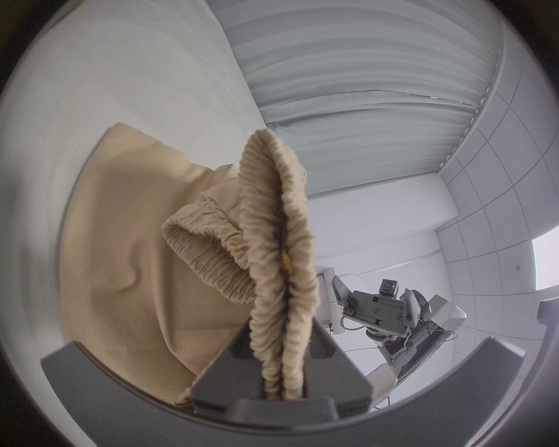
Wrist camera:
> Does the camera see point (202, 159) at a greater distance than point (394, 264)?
No
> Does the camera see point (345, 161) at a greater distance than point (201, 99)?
Yes
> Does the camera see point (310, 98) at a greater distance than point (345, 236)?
No
